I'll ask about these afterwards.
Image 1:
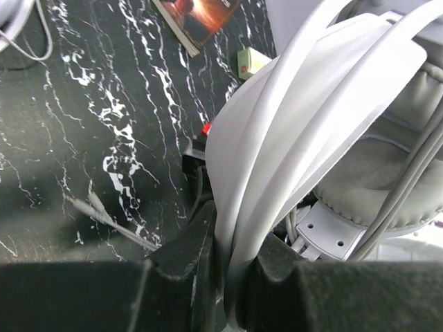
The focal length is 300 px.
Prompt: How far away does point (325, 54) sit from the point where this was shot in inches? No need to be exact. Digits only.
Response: 3

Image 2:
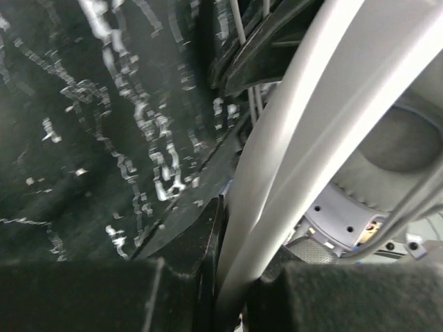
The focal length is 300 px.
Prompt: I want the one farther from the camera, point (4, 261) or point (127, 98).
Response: point (127, 98)

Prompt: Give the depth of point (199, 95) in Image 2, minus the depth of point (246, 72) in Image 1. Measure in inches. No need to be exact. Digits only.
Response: -11

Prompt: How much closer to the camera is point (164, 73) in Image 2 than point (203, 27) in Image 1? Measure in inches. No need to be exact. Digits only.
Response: 10

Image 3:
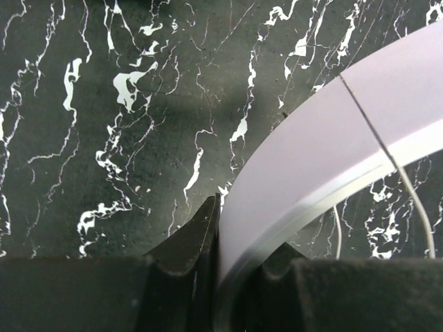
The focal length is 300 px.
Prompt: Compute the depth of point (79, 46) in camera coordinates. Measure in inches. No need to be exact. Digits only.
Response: 12

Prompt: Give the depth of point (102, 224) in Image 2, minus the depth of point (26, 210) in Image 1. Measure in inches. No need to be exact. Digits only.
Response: -3

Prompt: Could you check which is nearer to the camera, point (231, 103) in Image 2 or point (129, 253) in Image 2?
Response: point (129, 253) in Image 2

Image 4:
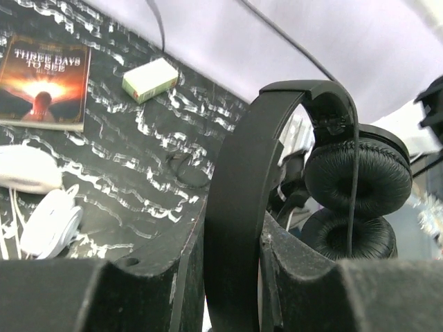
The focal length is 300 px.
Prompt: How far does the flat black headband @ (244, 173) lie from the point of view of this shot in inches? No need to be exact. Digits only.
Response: 4

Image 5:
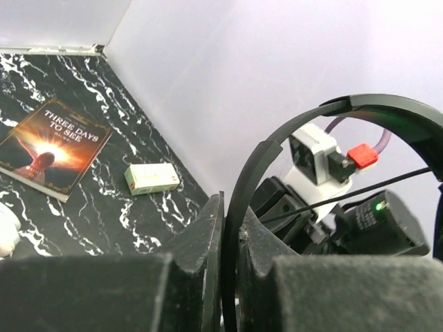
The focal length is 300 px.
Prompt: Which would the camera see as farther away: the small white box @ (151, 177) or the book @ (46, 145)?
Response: small white box

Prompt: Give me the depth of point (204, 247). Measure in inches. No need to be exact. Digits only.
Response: 3

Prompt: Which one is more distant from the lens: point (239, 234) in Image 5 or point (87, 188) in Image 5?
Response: point (87, 188) in Image 5

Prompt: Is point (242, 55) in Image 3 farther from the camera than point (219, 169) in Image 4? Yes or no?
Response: Yes.

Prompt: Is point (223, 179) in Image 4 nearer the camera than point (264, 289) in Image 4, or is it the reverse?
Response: point (264, 289) in Image 4

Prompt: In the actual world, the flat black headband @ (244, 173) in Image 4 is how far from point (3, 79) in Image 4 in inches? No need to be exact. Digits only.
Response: 24

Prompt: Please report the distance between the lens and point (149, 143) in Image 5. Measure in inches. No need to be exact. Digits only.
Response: 30

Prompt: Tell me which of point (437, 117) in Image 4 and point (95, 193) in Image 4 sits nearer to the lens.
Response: point (437, 117) in Image 4

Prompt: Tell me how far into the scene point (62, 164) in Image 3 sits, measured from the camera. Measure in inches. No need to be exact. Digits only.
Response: 12

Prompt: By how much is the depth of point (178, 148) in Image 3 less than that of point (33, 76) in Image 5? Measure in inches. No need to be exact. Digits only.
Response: 13

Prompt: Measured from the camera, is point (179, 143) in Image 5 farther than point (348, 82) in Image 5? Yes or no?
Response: Yes.

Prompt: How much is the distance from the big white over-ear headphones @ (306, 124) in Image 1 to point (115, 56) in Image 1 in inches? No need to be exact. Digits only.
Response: 16

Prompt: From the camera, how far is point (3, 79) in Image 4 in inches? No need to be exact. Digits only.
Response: 21

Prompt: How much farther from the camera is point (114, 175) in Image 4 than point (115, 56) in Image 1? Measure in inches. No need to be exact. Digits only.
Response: 5

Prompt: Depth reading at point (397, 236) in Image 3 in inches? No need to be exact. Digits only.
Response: 15

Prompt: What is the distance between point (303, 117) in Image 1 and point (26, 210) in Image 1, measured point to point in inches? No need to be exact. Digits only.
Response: 13

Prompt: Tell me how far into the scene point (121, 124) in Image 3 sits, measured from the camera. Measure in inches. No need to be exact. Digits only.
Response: 12

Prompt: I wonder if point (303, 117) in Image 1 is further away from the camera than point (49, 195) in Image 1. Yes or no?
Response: No.

